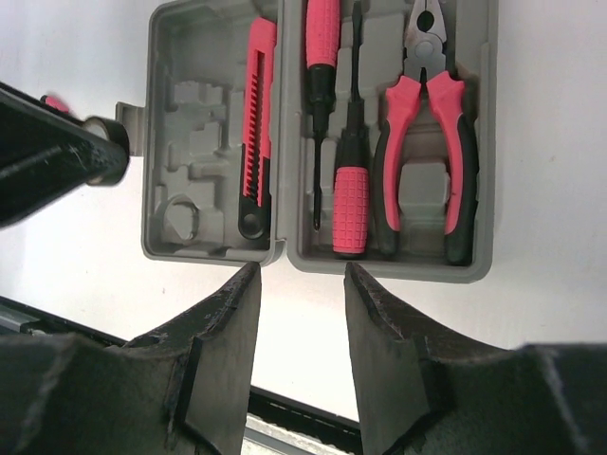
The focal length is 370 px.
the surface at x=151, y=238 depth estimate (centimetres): 30
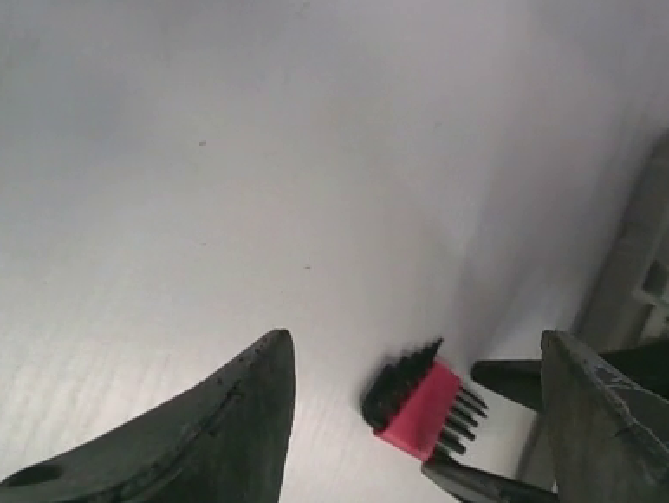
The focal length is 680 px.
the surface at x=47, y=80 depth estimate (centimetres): 17
